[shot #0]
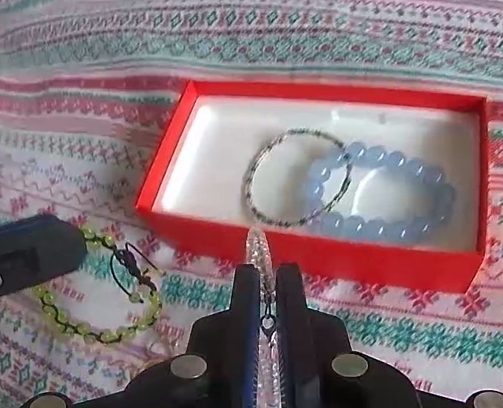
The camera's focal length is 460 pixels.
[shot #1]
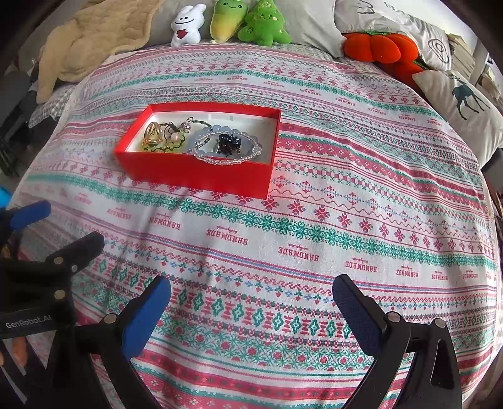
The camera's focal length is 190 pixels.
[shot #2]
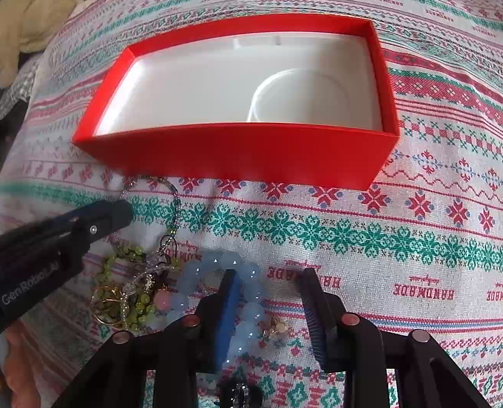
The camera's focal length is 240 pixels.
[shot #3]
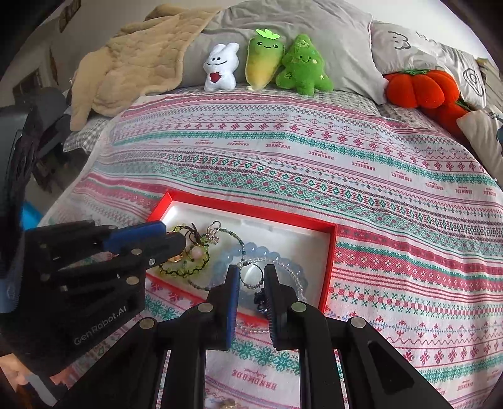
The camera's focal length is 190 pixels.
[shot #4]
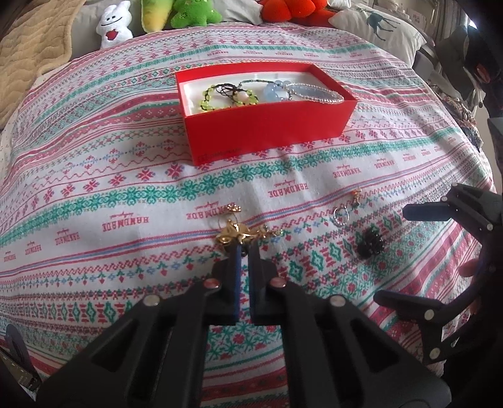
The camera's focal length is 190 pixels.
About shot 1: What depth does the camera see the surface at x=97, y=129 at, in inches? 9.7 inches
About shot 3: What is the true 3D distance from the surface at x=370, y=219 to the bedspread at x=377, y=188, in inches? 2.7 inches
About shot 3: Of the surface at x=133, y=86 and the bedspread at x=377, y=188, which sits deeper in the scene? the surface at x=133, y=86
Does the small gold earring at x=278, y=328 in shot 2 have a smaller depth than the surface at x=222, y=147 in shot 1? yes
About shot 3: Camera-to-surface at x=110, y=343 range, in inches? 5.6 inches
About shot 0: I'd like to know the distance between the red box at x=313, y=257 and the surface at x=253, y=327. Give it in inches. 5.5 inches
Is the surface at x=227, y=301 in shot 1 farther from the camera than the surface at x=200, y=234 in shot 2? yes
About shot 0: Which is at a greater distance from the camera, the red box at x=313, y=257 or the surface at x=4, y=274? the red box at x=313, y=257
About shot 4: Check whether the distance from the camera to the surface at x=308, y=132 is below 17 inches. yes
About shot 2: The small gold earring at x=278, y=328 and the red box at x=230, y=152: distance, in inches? 3.6 inches
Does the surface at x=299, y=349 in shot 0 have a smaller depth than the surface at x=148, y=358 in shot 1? yes
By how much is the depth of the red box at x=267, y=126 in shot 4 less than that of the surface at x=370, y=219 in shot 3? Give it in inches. 1.8 inches
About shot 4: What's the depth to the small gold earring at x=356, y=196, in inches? 6.5 inches
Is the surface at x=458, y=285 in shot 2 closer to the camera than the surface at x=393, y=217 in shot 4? yes
